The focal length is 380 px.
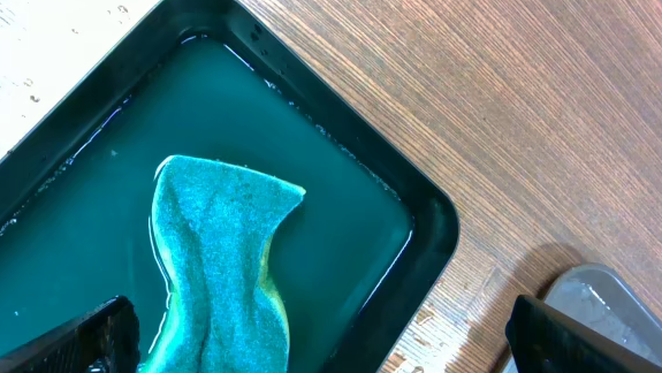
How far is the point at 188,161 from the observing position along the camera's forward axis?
0.546 feet

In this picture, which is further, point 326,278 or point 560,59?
point 560,59

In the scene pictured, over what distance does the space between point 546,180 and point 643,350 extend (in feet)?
0.545

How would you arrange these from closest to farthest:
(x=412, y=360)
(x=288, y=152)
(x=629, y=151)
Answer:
(x=288, y=152)
(x=412, y=360)
(x=629, y=151)

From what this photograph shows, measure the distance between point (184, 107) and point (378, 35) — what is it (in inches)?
5.05

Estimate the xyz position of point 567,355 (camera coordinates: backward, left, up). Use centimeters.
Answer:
(-7.4, -4.6, -3.3)

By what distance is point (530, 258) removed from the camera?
274mm

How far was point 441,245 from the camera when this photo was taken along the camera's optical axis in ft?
0.685

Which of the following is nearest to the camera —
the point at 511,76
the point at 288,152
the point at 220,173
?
the point at 220,173

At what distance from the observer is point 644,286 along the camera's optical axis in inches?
12.26

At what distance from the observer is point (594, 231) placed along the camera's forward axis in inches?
11.61

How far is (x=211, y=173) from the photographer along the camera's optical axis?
6.66 inches

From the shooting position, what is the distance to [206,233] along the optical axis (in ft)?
0.553

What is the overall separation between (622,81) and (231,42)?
1.030 feet

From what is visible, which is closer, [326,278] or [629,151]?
[326,278]

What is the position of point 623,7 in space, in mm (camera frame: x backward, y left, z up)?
(-311, -243, 149)

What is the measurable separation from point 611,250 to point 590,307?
51 millimetres

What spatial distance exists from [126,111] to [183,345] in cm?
11.8

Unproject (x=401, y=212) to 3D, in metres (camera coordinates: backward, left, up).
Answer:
(-0.232, -0.043, -0.016)

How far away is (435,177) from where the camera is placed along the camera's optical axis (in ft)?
0.819

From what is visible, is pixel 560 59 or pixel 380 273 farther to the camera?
pixel 560 59

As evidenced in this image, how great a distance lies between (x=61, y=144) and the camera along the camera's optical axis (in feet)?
0.541

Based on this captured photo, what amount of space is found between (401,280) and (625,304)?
20.3cm
